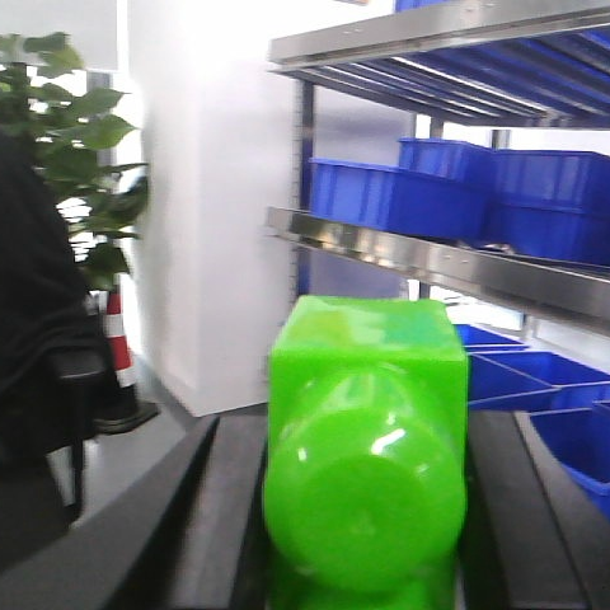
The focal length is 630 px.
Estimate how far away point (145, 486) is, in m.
0.09
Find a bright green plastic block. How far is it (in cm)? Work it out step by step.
Position in the image: (369, 356)
Edge pixels: (267, 452), (466, 454)
Size in the image = √((466 - 267)² + (454 - 452)²) = 199 px
Real size ≈ 2.7 cm
Distance from the camera = focal length · real size / size in the image = 630 · 2.7 / 199 = 8.5 cm
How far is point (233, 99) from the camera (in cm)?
222.0
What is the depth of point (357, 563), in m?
0.08
